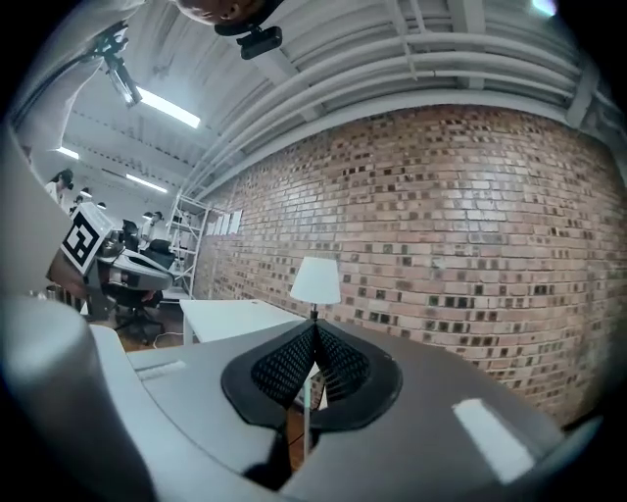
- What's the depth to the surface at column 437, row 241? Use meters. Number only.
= 0.610
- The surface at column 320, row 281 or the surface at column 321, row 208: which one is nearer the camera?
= surface at column 320, row 281
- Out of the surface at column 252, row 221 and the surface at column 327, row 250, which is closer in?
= surface at column 327, row 250
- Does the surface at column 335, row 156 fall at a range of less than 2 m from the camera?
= yes
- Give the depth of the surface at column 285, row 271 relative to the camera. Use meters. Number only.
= 1.081
